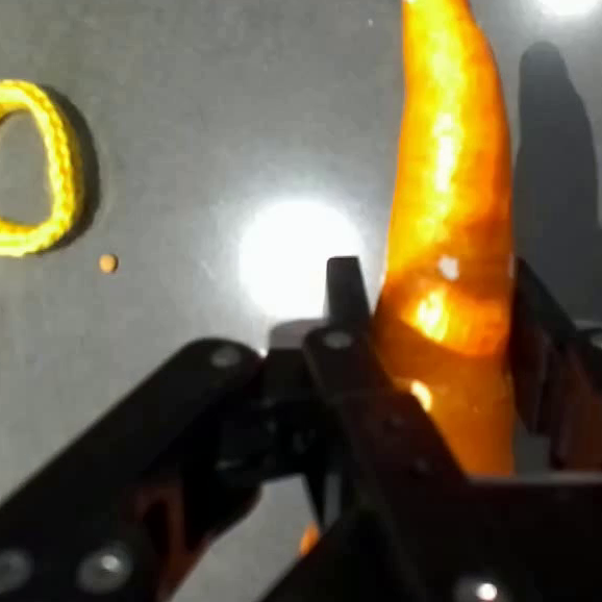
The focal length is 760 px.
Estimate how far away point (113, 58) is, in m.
0.275
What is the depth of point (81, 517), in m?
0.087
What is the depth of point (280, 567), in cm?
24.7
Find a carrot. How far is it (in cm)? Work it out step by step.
Position in the image: (443, 308)
Endpoints: (392, 213), (510, 213)
Span in the image = 510 - 392 = 118 px
True span ≈ 2.4 cm
Depth = focal length · true span / span in the image = 760 · 2.4 / 118 = 15.5 cm
